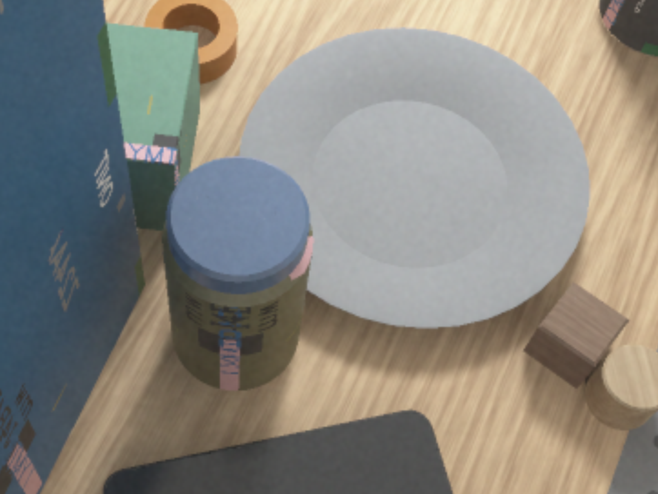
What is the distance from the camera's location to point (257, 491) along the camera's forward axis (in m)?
0.506

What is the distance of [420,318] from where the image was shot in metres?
0.546

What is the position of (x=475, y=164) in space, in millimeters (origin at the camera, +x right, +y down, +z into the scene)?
(79, -44, 606)

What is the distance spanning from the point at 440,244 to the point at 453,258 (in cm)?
1.0

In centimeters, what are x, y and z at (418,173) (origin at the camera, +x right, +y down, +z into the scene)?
(4.8, -3.9, 60.1)

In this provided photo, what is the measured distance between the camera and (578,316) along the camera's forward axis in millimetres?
537

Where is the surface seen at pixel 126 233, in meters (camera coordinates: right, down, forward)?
(-0.091, -0.006, 0.492)

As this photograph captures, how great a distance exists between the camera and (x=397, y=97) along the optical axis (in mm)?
622

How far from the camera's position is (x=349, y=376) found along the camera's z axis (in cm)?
54.6

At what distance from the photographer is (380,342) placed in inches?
21.90

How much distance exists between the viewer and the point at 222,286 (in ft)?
1.428

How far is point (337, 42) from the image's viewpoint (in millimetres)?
621

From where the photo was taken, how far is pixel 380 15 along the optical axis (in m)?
0.655
